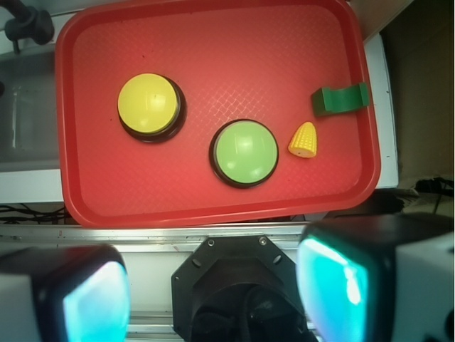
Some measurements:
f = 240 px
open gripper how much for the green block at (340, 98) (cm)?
The green block at (340, 98): about 3.2 cm.
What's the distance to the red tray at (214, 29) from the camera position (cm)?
31.0 cm.
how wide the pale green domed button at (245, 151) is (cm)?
I'd say 8.1 cm.
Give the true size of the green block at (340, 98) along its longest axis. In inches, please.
About 2.7 in.
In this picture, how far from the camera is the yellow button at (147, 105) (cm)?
The depth is 26.9 cm.
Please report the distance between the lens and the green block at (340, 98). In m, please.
The green block at (340, 98) sits about 0.296 m away.
